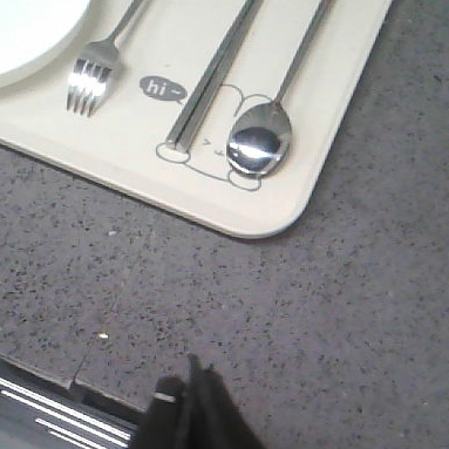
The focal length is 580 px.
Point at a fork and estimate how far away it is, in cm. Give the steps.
Position in the image: (95, 66)
Opposite edges: (89, 43), (119, 56)
Apparent size = √((119 - 89)² + (56 - 43)²) = 33 px
Actual size ≈ 2.0 cm
Depth = focal length · actual size / apparent size = 580 · 2.0 / 33 = 35.2 cm
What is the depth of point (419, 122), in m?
0.362
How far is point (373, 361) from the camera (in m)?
0.296
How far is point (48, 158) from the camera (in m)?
0.342
